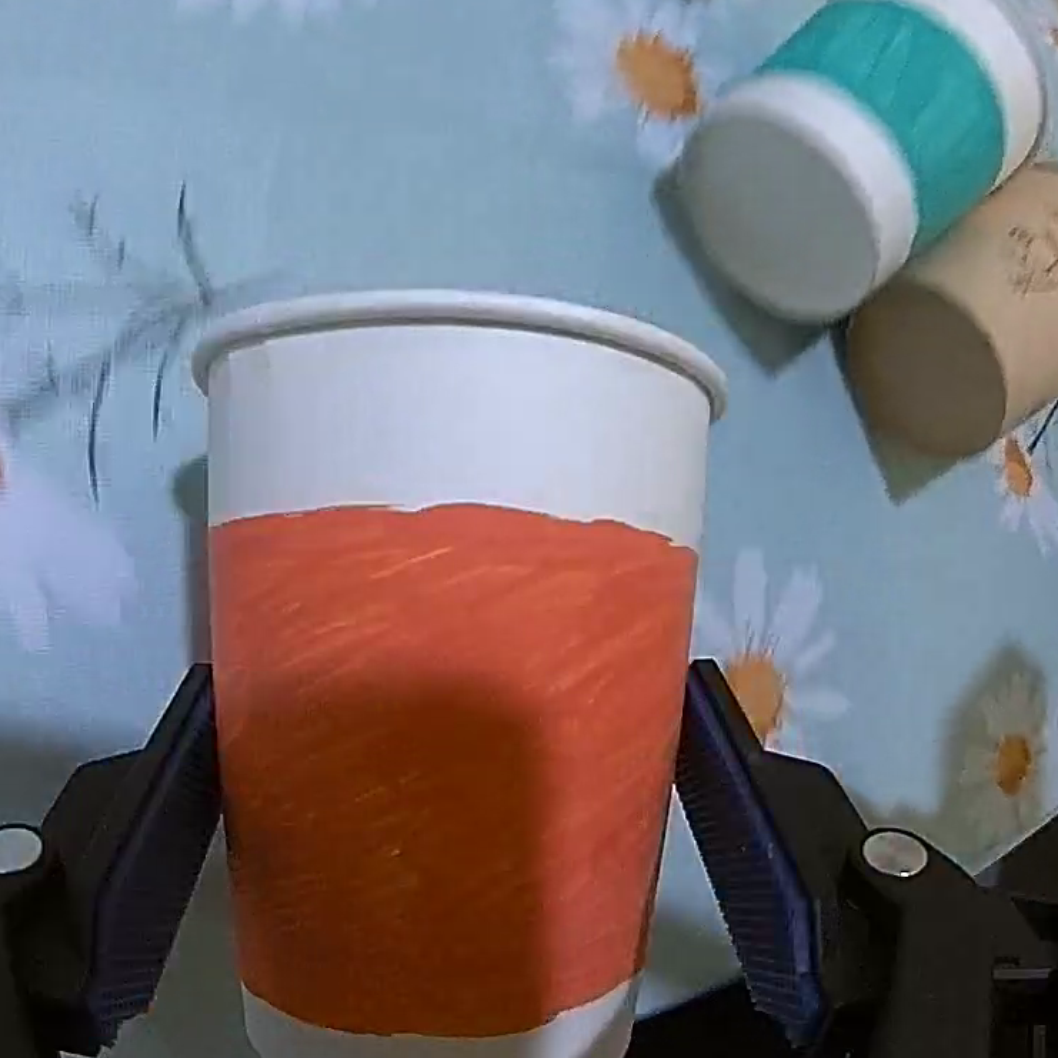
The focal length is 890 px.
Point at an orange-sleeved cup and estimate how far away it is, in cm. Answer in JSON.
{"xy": [457, 494], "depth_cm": 8.7}
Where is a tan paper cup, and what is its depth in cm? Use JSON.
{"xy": [1028, 294], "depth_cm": 18.3}
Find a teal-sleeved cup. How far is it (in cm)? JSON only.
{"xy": [901, 102], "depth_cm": 16.2}
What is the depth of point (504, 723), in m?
0.086
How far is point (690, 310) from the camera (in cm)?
20.0
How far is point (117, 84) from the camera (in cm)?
14.9
